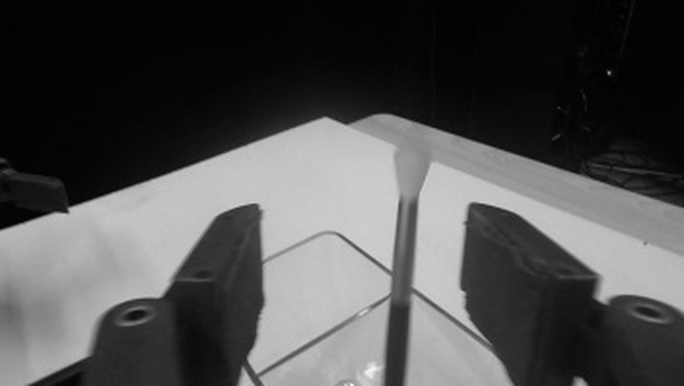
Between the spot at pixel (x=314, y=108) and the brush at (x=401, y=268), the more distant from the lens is the spot at pixel (x=314, y=108).
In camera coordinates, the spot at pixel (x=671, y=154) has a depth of 1.6 metres.
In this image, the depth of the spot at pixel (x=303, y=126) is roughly 0.6 metres.
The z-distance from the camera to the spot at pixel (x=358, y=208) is 0.4 metres.
